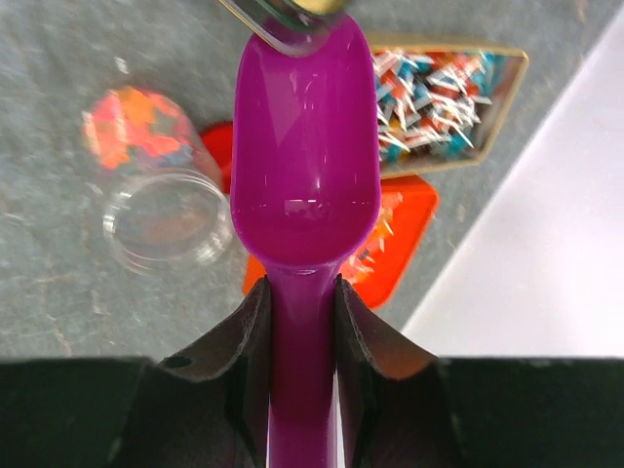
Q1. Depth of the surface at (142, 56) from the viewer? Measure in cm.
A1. 25.4 cm.

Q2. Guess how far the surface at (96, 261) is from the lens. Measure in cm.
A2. 33.3 cm.

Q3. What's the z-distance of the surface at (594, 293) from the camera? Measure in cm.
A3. 48.6 cm.

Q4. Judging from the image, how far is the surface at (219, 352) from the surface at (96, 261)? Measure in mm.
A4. 305 mm.

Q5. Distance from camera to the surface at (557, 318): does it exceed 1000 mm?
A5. Nope.

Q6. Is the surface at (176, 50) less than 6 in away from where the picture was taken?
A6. Nope.

